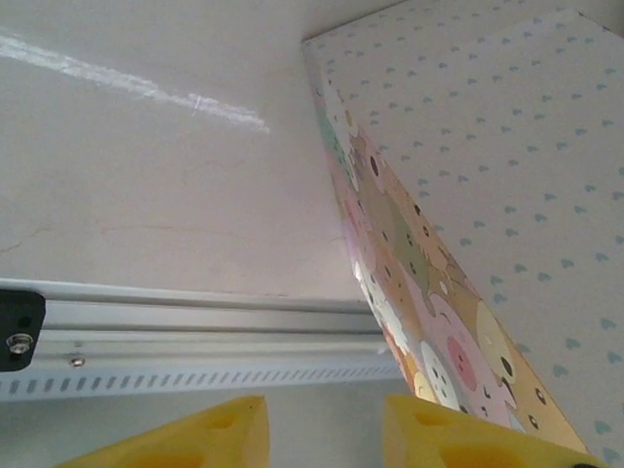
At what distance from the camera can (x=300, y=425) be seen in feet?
1.903

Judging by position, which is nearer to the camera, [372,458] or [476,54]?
[476,54]

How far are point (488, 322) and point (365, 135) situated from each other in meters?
0.087

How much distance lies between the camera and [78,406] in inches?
15.42

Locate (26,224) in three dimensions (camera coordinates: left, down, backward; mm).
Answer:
(151, -5, -256)

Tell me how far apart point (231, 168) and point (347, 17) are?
0.102 meters

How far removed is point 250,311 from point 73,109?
8.20 inches

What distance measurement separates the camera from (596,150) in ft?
0.513

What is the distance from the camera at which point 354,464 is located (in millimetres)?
776

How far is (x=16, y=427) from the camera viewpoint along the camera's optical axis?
0.383 meters

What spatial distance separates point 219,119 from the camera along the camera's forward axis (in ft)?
0.829

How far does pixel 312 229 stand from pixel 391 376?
305mm

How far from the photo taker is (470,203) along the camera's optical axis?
0.159m

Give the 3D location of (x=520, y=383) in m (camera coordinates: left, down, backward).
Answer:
(-0.057, 0.041, -0.131)

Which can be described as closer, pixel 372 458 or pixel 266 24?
pixel 266 24

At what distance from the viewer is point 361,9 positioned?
0.238 metres

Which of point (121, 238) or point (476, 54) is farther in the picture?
point (121, 238)

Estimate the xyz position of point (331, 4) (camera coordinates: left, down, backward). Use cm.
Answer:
(-0.9, -10.9, -23.1)

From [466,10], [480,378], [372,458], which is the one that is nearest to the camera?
[480,378]

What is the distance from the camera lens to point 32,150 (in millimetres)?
230

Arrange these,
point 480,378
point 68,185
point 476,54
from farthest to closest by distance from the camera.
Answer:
1. point 68,185
2. point 476,54
3. point 480,378

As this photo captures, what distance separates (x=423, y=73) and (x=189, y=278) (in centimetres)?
20.7

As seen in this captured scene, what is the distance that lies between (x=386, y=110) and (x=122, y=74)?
12.0cm
